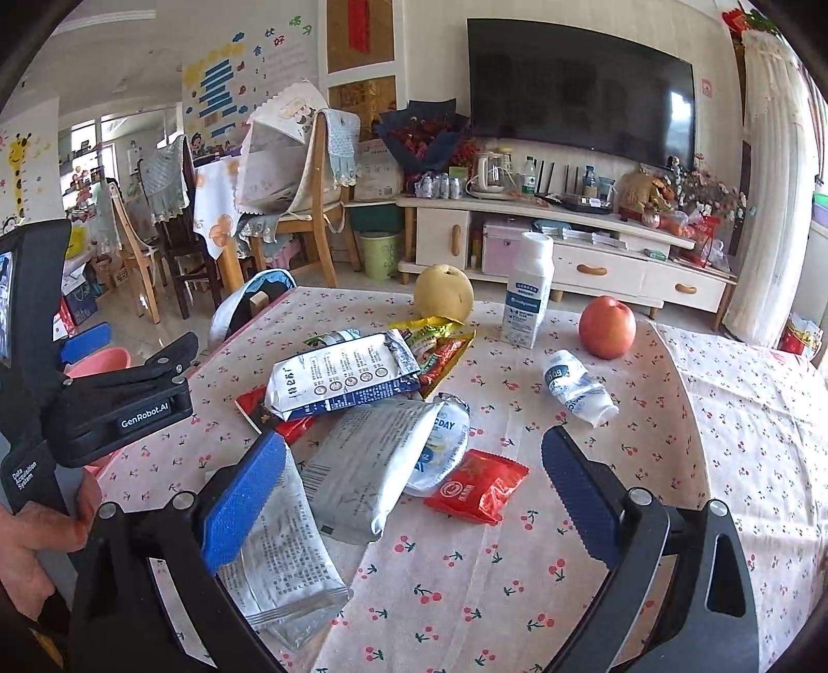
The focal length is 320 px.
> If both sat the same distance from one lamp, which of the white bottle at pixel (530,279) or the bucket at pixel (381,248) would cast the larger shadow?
the bucket
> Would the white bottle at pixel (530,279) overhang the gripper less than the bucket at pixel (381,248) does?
yes
